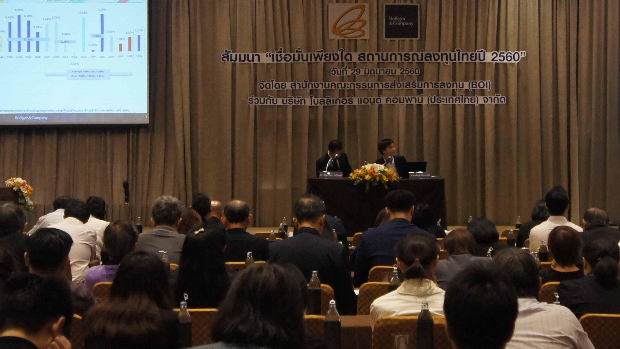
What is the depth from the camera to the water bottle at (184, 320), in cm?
578.0
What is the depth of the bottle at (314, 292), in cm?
668.0
